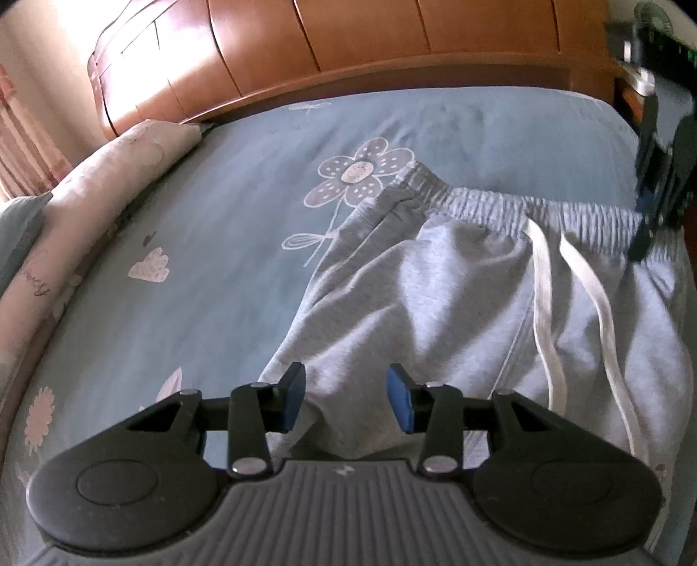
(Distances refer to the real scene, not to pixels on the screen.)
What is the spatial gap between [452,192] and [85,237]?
2.344ft

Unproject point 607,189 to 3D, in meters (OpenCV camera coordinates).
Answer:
(0.295, -0.121, 0.266)

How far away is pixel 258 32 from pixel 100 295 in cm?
65.5

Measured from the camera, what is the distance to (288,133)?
1.861 ft

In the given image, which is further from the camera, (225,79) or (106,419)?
(225,79)

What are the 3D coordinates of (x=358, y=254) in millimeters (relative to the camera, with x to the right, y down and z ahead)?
(11, -38, 294)

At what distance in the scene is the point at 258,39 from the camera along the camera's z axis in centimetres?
55.6

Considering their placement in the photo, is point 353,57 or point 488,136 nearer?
point 488,136

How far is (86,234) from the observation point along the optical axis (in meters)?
0.537

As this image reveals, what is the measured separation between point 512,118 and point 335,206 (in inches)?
12.04

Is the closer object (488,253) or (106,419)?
(488,253)

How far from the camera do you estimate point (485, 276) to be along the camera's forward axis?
21.7 centimetres

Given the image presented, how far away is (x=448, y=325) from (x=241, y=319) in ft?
0.693

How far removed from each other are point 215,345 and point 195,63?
0.825m

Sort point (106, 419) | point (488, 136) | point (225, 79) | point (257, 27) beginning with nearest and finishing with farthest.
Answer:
point (106, 419) < point (488, 136) < point (257, 27) < point (225, 79)

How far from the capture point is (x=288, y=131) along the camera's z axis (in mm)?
574

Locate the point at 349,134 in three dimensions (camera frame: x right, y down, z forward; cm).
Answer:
(0.5, -26.0, 48.2)

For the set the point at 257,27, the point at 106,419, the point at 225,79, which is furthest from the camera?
the point at 225,79

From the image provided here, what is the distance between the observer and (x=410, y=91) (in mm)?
531

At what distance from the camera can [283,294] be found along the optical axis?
328 mm

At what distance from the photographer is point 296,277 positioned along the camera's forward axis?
1.100 feet

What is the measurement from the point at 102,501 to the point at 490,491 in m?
0.076

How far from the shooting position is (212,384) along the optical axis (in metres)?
0.290
